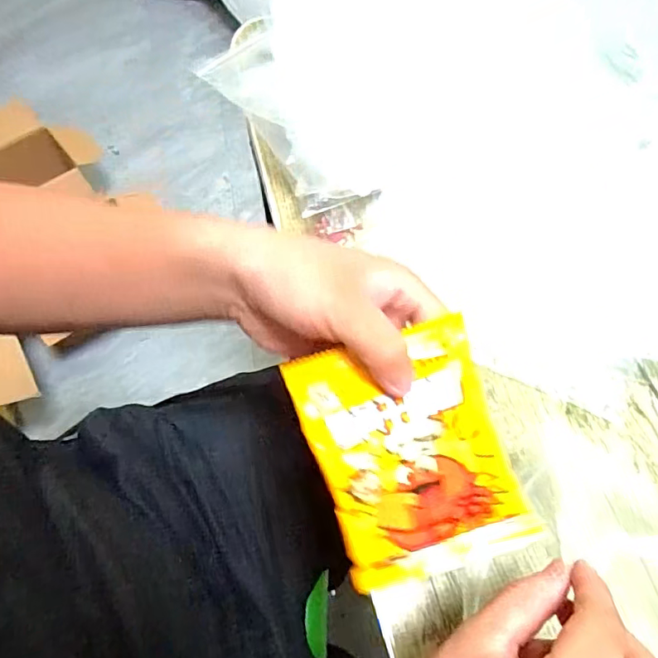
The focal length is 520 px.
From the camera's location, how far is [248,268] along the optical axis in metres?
0.26

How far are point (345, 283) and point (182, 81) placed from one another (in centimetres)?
149.6

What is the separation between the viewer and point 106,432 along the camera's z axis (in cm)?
41.7

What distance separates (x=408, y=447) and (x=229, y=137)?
1.35m

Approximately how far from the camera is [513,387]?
358 mm

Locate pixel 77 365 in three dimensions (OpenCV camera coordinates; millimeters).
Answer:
(-548, 80, 1138)

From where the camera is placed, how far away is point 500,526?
0.27m

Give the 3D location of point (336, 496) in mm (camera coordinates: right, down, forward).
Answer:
(4, 83, 259)

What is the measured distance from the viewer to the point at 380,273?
265 mm

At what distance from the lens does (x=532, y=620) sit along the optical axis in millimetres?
224

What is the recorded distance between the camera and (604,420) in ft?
1.15

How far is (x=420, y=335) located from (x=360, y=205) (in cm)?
18.7

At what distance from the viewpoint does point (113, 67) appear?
1619 millimetres

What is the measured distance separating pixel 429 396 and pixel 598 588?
0.350 feet

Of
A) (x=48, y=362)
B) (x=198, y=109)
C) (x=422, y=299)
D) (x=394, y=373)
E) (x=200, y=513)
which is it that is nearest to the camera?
(x=394, y=373)

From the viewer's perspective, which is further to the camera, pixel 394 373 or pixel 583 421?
pixel 583 421

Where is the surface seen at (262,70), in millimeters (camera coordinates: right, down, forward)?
(-58, -227, 457)

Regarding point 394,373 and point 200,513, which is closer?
point 394,373

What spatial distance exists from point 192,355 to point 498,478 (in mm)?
988

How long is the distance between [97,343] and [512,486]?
3.570 feet

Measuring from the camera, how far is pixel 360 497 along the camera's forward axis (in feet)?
0.85

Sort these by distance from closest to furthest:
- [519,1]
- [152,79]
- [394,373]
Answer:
[394,373] → [519,1] → [152,79]
